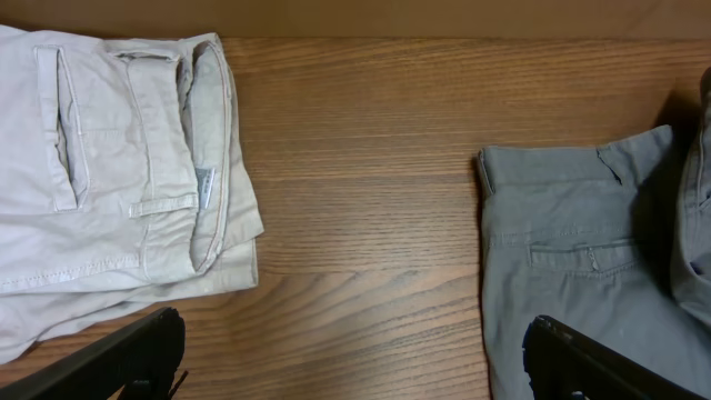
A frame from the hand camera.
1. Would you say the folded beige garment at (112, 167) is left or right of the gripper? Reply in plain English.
The folded beige garment at (112, 167) lies to the gripper's left.
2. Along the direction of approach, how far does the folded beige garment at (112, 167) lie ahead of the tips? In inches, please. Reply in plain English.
Measured along the approach axis, the fingertips are short of the folded beige garment at (112, 167) by 8.5 inches.
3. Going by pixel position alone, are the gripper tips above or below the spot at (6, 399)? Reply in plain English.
The gripper tips appear above the spot at (6, 399) in the photo.
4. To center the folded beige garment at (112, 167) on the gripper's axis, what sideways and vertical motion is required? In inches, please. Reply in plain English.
In the tool frame, pointing the fingers straight at the folded beige garment at (112, 167) calls for a shift of 8.2 inches to the left and 1.4 inches down.
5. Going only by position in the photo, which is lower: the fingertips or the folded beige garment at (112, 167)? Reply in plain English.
The fingertips are lower in the photo.
